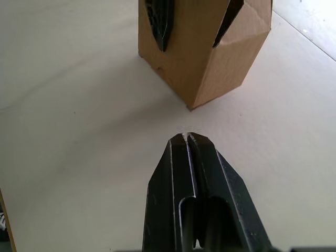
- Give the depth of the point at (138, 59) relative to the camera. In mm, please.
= 215
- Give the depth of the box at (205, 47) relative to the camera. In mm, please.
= 142
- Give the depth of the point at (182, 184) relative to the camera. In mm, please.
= 63
